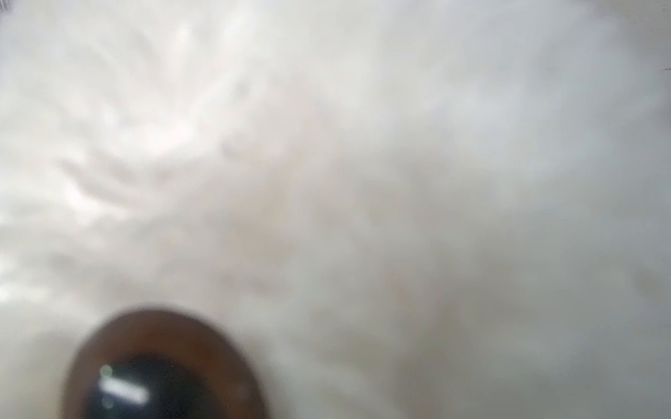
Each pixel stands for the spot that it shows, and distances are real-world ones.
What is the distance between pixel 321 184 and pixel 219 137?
1.3 centimetres

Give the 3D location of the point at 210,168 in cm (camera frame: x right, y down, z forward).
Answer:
(-1.5, -0.4, 5.9)

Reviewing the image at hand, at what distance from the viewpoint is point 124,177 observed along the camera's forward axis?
58mm

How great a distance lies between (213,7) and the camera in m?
0.064

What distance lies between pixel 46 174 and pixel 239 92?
0.027m

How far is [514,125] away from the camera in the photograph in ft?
0.231

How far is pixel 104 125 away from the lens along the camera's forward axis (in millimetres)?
60

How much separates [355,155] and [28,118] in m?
0.044

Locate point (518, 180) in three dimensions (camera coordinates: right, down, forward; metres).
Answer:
(0.020, -0.003, 0.069)

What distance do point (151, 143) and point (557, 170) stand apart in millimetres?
49

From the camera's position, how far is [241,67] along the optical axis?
0.204 ft

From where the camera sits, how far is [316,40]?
65 mm

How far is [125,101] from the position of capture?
0.198ft

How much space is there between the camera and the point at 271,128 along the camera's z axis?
6.1 cm

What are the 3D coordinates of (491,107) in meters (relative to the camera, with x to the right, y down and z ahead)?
(0.017, -0.012, 0.070)

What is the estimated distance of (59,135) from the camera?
0.195ft
